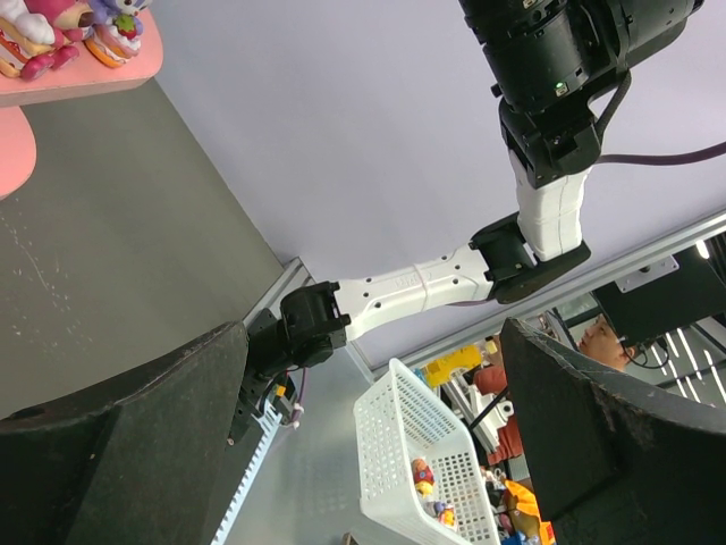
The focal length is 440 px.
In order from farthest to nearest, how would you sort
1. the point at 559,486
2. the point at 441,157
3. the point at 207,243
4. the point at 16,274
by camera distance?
1. the point at 441,157
2. the point at 207,243
3. the point at 16,274
4. the point at 559,486

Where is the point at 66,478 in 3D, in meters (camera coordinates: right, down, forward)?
(-0.044, 0.030, 0.064)

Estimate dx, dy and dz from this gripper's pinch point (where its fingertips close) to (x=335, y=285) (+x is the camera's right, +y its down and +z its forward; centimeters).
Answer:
(-4.2, -0.4, 39.1)

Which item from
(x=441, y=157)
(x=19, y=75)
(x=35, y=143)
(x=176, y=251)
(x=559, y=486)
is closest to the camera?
(x=559, y=486)

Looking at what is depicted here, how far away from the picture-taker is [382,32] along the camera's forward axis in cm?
68.9

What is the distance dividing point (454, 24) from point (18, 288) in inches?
25.73

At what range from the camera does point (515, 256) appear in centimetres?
53.8

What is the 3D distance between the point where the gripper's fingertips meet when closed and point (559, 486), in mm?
71

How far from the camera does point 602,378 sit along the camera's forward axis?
3.59 inches

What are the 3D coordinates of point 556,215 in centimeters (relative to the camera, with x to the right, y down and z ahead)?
(19.3, -6.0, 45.4)

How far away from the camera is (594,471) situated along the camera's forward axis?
84 millimetres

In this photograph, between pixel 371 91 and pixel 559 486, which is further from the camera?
pixel 371 91

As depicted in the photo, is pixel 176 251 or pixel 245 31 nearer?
pixel 176 251

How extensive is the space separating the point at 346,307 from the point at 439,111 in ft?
1.278

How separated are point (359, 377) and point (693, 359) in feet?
12.920

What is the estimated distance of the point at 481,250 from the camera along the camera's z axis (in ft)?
1.829

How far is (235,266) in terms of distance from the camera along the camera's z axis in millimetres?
672

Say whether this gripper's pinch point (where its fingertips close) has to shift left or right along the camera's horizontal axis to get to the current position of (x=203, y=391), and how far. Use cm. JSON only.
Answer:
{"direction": "left", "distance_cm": 4.3}

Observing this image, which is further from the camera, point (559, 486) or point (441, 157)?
point (441, 157)

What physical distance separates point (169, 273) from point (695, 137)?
803 millimetres

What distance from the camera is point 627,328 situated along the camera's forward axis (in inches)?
37.59

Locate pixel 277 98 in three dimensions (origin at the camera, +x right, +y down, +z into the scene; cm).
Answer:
(-15.5, -29.6, 74.7)

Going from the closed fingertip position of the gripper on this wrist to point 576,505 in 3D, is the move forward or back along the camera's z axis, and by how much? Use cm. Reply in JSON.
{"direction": "back", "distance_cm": 5.7}

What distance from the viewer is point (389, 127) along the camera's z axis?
29.29 inches

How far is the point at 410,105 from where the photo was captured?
72.6 cm

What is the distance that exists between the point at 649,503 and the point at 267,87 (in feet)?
2.586

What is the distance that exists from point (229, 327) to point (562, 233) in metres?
0.437
